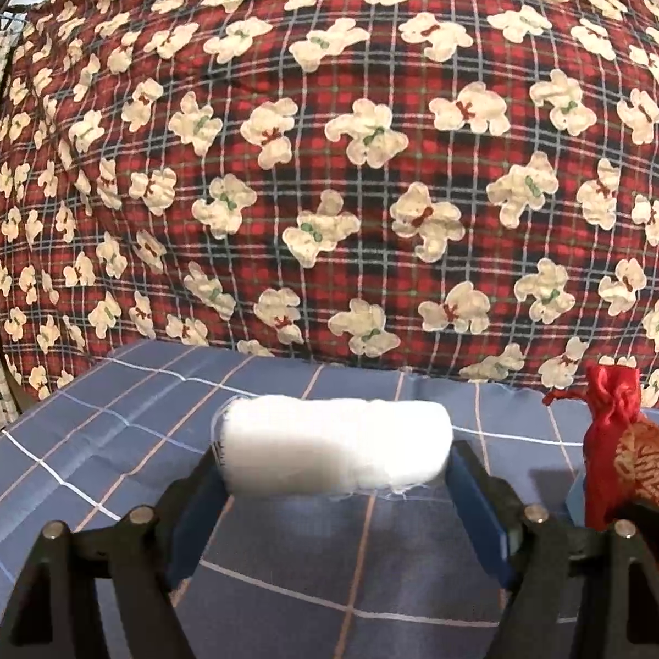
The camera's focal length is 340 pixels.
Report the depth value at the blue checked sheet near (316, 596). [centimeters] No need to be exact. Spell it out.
fifteen centimetres
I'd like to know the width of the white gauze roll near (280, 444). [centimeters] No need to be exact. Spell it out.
three centimetres
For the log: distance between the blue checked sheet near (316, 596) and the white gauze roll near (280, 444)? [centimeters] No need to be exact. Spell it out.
eleven centimetres
